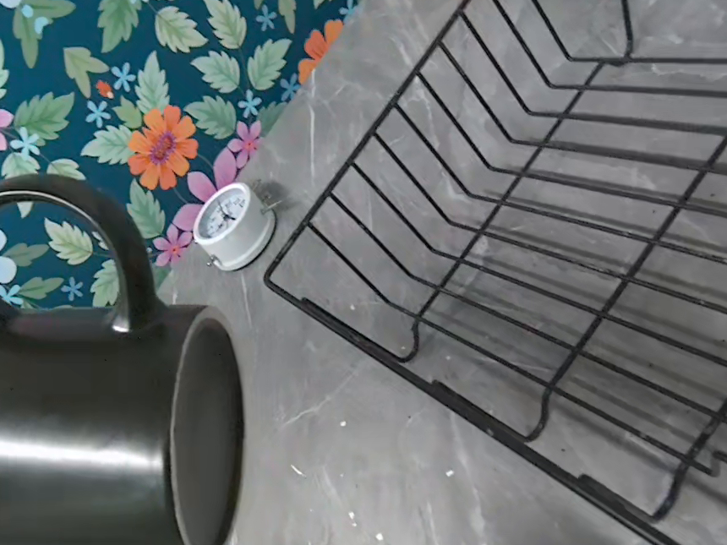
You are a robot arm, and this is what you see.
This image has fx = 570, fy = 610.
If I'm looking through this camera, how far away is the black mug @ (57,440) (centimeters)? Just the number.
13.9
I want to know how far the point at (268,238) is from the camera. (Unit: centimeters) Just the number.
62.8
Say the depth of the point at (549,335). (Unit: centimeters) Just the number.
40.2
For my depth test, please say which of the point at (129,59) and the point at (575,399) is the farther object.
point at (129,59)
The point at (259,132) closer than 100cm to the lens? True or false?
True
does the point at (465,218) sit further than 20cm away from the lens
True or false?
True
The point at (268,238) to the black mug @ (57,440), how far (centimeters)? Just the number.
49.5
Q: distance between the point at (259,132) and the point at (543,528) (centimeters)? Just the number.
64.1
